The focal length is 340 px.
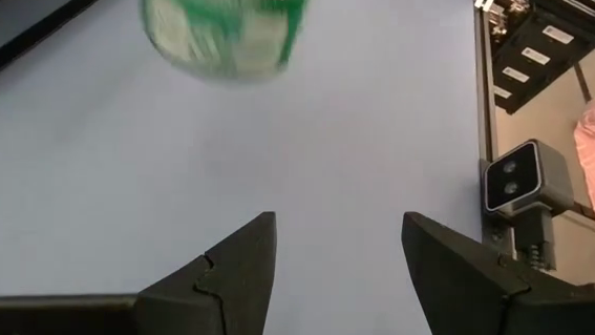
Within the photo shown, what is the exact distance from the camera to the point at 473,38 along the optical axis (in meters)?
0.403

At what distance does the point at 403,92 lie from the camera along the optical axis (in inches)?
11.91

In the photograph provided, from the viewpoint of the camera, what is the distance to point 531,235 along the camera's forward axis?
206 mm

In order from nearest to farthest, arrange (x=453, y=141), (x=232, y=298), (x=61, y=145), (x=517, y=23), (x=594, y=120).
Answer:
(x=232, y=298) < (x=61, y=145) < (x=453, y=141) < (x=517, y=23) < (x=594, y=120)

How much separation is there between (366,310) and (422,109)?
0.187 m

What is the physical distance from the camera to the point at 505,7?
0.518 meters

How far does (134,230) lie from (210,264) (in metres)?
0.120

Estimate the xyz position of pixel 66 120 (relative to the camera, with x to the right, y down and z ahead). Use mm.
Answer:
(-129, -26, 192)

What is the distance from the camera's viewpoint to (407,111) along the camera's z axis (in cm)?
29.1

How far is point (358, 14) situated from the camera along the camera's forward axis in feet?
1.148

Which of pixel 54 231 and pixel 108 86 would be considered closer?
pixel 54 231

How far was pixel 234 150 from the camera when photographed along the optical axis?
0.215m

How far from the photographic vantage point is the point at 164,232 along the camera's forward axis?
17.6 centimetres

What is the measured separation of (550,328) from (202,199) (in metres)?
0.170

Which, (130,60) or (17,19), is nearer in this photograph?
(17,19)

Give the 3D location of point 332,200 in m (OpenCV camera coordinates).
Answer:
(0.022, 0.021, 0.218)

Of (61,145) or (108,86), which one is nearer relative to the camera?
(61,145)

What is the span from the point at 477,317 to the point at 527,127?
6.497 feet

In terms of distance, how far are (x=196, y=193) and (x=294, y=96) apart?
0.109m

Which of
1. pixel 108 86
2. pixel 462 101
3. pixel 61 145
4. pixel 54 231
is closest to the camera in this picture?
pixel 54 231

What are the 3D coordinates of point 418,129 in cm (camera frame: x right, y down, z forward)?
(10.2, -3.2, 28.3)

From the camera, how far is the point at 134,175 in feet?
0.614

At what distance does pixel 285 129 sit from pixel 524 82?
21.91 inches
